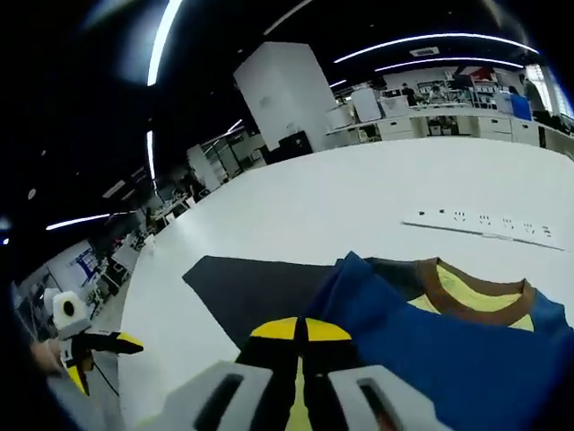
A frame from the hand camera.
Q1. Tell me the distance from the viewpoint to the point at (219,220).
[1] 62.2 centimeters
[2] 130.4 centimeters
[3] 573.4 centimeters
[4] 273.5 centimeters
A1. 1

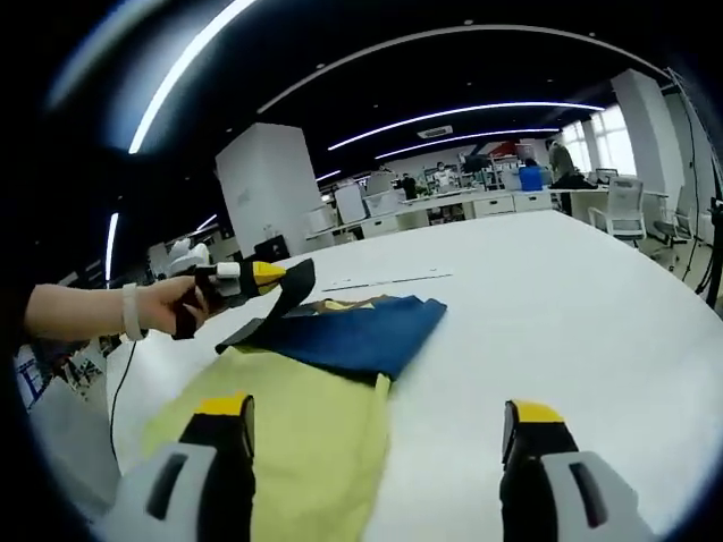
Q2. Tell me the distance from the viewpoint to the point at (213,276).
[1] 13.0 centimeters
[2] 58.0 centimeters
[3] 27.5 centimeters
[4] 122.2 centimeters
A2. 3

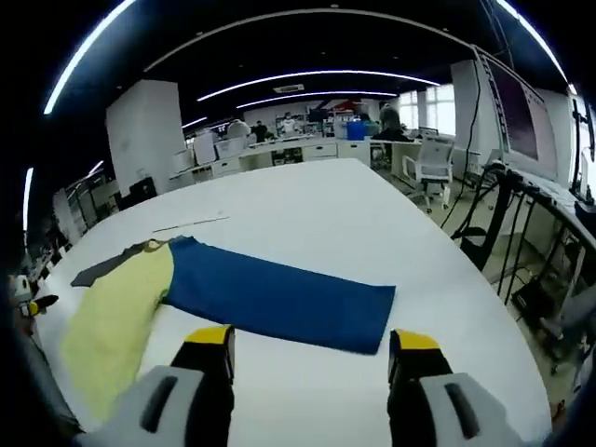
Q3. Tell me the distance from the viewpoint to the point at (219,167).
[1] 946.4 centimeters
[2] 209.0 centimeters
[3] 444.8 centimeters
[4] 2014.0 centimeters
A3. 2

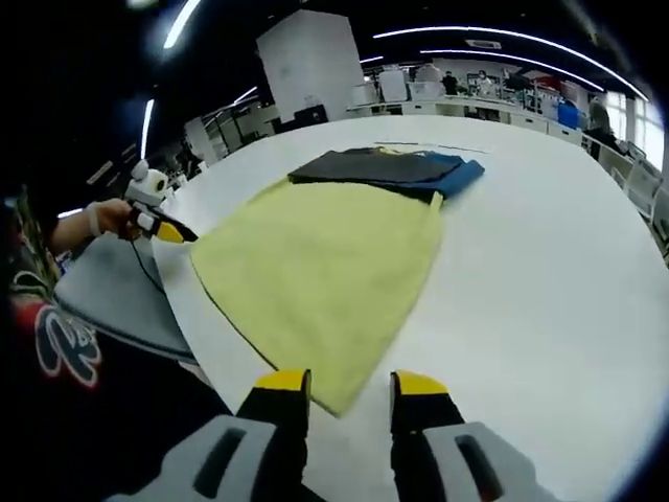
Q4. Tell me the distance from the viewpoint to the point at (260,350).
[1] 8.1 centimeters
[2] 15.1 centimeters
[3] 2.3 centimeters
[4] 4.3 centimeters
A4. 2

